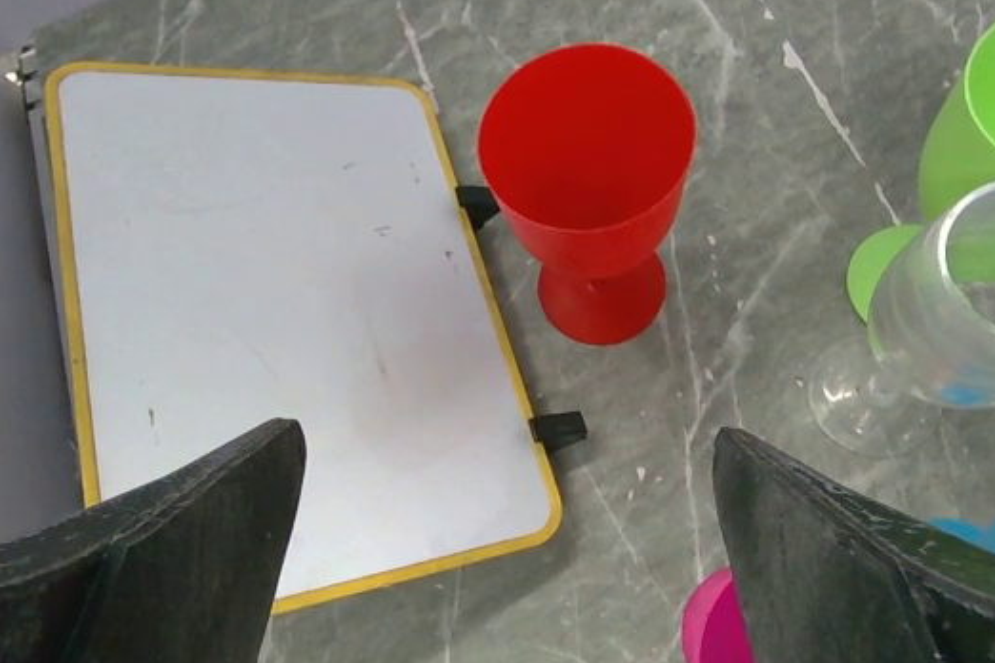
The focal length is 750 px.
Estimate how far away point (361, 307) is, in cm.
39.1
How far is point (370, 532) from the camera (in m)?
0.340
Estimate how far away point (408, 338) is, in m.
0.393
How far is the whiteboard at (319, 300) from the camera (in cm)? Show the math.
True span: about 21.2 cm
Opposite edges: (71, 365), (479, 259)
Span in pixels = sqrt((479 - 71)^2 + (365 - 259)^2) = 422 px
Distance from the camera = focal length * true span / span in pixels = 750 * 21.2 / 422 = 37.7 cm
